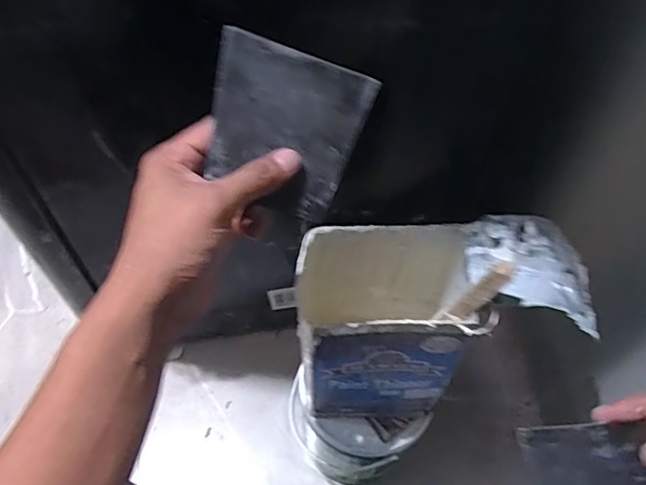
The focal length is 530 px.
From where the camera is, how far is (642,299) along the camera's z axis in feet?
1.86

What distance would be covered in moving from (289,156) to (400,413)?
1.343ft

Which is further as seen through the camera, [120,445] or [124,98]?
[124,98]

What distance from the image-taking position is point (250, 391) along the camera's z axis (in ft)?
2.84

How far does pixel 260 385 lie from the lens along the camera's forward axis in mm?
870

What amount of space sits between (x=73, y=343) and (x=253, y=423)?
0.60 m

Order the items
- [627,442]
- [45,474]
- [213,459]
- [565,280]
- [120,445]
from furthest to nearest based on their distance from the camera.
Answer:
[213,459]
[565,280]
[627,442]
[120,445]
[45,474]

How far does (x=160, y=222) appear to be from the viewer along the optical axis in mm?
298

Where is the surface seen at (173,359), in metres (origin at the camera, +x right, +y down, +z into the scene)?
(-0.247, 0.193, 0.868)

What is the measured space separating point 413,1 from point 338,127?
39.0cm

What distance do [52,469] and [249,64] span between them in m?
0.25

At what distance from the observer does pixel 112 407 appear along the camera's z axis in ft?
0.91

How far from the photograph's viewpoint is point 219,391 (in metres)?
0.86

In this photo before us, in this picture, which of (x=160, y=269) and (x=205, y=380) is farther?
(x=205, y=380)

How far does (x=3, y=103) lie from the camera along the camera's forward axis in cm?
46.1

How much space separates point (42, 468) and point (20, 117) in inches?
13.43

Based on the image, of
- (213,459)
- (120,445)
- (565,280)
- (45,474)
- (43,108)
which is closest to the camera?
(45,474)

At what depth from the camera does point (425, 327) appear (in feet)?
1.45

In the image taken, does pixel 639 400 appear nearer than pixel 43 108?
Yes

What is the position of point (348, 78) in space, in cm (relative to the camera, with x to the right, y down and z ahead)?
(1.6, -10.5, 33.7)

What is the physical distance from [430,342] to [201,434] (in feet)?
1.61

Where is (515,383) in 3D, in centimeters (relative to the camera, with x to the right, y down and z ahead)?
(32.3, 23.6, 88.1)

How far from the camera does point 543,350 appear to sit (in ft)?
2.88
